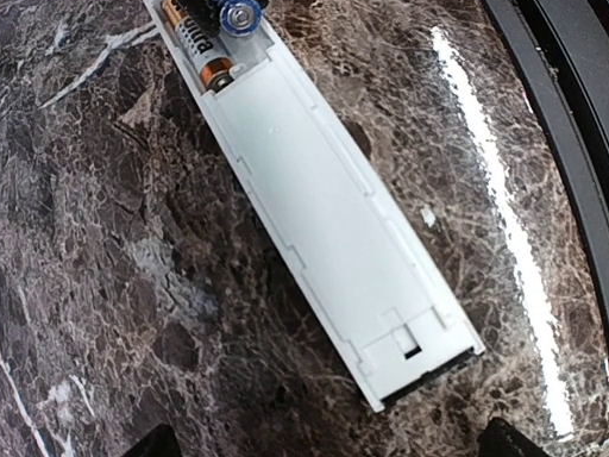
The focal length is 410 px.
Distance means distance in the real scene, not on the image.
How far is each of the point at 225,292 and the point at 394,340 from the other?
0.186ft

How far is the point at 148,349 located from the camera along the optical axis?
0.128m

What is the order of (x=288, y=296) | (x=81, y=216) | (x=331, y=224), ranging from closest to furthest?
(x=331, y=224)
(x=288, y=296)
(x=81, y=216)

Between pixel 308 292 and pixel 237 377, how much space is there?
0.046 meters

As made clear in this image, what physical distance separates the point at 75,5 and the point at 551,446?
10.33 inches

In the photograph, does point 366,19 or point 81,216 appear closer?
point 366,19

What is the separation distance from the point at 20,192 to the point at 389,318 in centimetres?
16.4

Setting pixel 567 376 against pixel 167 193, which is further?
pixel 167 193

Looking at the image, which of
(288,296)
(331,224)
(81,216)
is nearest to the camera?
(331,224)

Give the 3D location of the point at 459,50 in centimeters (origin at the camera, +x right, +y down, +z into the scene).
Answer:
(4.7, -5.5, 11.1)

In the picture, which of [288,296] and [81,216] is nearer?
[288,296]

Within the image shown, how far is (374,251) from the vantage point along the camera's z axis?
0.090 m

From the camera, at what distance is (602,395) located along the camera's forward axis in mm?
90

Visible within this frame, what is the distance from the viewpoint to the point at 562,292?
9.8 cm

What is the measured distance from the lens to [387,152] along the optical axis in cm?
11.4

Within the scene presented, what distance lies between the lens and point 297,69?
3.92 inches

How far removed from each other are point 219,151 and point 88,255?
0.064 metres

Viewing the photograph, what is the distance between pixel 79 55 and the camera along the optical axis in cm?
15.2

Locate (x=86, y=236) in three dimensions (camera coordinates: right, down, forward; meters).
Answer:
(-0.082, 0.003, 0.139)

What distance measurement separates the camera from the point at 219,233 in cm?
12.5

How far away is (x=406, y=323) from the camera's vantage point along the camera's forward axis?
87 millimetres

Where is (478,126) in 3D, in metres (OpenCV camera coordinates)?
(0.050, -0.029, 0.108)

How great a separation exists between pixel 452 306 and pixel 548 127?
64 mm
